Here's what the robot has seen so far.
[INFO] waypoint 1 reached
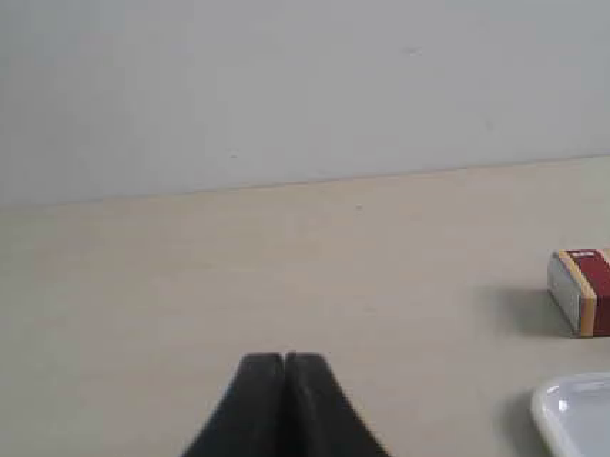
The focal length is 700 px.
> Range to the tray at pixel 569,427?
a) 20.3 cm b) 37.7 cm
b
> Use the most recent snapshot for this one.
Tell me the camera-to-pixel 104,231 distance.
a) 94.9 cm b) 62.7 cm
b
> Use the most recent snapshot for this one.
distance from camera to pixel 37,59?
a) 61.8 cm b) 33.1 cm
a
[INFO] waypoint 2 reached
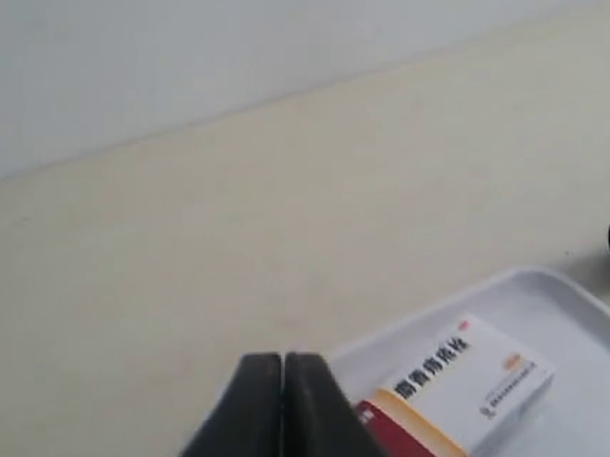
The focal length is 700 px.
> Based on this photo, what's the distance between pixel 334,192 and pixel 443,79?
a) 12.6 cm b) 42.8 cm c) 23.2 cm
c
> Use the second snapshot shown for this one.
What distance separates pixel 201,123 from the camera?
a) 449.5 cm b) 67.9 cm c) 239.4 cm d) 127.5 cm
b
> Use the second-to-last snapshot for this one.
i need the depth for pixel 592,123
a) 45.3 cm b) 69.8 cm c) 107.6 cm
b
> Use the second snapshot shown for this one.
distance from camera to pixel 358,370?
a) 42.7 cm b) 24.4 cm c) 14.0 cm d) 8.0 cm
a
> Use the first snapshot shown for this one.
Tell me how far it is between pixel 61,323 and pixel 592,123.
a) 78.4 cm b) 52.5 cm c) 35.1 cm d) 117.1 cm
b
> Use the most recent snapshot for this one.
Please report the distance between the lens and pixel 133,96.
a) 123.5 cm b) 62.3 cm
b
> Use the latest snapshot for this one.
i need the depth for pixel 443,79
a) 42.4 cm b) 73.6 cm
b
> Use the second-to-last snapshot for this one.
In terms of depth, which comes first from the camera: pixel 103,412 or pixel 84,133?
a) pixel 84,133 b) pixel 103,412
b
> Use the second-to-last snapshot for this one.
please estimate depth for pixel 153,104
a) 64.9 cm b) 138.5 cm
a
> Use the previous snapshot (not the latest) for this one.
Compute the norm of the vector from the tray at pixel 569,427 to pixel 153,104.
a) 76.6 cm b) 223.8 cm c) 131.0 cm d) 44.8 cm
d
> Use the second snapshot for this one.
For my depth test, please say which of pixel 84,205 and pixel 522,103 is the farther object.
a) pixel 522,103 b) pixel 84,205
a
